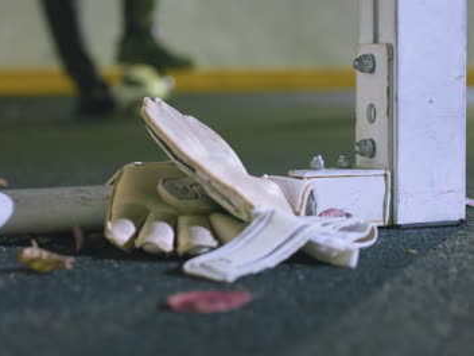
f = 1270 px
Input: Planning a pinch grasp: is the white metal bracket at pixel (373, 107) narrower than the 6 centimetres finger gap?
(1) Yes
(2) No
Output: (1) Yes
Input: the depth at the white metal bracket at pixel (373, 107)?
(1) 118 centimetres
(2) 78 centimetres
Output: (1) 118 centimetres
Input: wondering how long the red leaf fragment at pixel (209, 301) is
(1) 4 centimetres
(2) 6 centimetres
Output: (2) 6 centimetres
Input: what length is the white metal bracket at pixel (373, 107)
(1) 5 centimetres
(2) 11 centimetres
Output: (2) 11 centimetres
